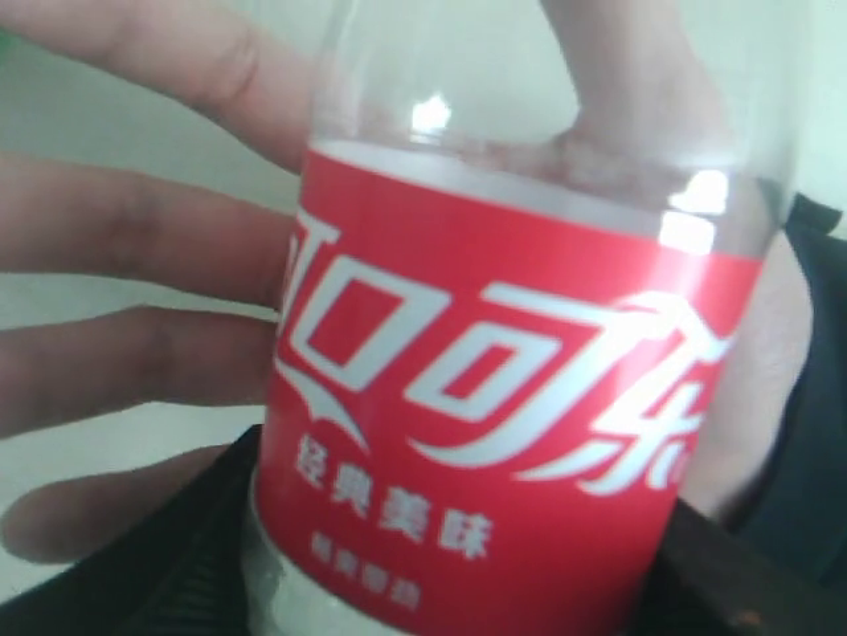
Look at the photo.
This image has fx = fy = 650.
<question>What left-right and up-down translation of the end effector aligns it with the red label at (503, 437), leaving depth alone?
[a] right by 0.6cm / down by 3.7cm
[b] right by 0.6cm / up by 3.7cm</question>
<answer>[b]</answer>
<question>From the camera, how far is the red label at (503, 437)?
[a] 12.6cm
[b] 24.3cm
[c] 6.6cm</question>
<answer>[c]</answer>
